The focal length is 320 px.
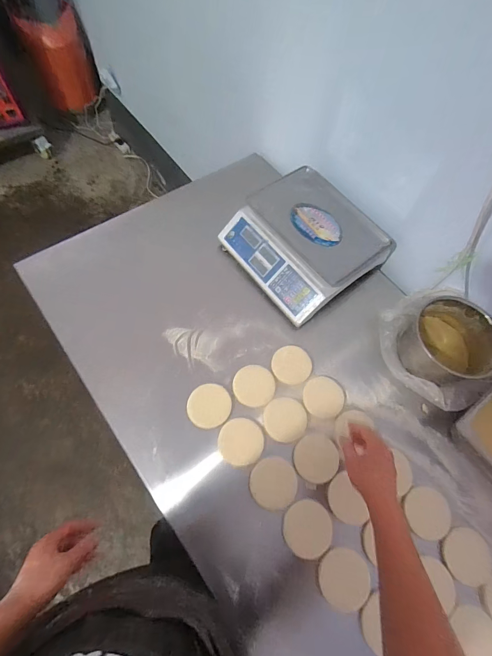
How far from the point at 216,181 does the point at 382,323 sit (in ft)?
2.09

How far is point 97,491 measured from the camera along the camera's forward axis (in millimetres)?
1345

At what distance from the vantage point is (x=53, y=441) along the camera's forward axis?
1.46 m

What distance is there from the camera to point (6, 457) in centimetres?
141.1

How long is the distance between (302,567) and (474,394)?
0.52m

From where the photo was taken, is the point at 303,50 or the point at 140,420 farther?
the point at 303,50

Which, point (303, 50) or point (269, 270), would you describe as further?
point (303, 50)

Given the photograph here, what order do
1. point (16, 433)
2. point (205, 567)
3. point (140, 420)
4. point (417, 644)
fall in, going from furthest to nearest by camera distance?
point (16, 433), point (140, 420), point (205, 567), point (417, 644)

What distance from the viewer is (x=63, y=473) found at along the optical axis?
1.40 meters

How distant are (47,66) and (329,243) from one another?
2.20m

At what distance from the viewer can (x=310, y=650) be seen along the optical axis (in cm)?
57.6

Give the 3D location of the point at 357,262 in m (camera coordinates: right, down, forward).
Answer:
(0.270, -0.160, 0.783)

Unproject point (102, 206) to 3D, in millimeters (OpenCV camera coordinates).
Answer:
(-889, -754, 2001)

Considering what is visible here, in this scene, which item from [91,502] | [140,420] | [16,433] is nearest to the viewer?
[140,420]

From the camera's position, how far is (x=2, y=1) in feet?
5.25

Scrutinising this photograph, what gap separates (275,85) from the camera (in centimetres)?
150.0

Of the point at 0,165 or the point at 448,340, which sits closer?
the point at 448,340

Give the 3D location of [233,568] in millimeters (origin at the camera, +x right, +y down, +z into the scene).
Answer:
(-24, 456, 613)

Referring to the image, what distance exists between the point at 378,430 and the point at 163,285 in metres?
0.68

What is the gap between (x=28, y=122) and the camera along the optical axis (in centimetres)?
193.9

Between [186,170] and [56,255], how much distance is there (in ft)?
4.28

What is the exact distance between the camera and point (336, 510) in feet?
2.15

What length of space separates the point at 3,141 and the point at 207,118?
1.23 meters
